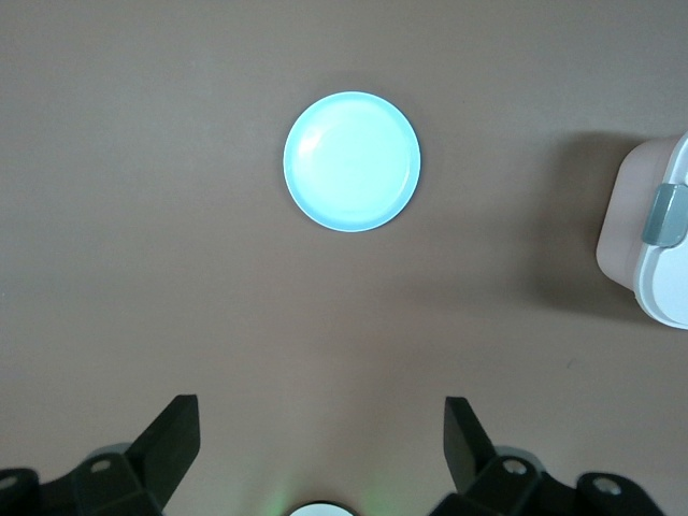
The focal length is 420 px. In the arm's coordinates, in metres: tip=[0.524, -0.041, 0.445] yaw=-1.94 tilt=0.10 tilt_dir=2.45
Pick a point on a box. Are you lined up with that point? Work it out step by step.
Box: pixel (657, 231)
Going straight down, the gripper lands at: (349, 249)
Gap right in the picture ~ 0.329 m
Gap up in the picture ~ 0.036 m
Picture right, in the arm's axes = (cos(yaw), sin(yaw)) = (cos(-1.94), sin(-1.94)) = (-0.361, -0.933)
Picture up, in the arm's axes = (-sin(yaw), cos(yaw)) = (0.933, -0.361)
Move = gap right * picture right + gap up * picture up = 0.329 * (-0.361, -0.933) + 0.036 * (0.933, -0.361) = (-0.085, -0.320) m
New position = tip + move = (0.524, -0.041) + (-0.085, -0.320) = (0.439, -0.361) m
Distance to move = sqrt((-0.085)**2 + (-0.320)**2) = 0.331 m
Lined up (within 0.02 m)? 0.331 >= 0.02, so no
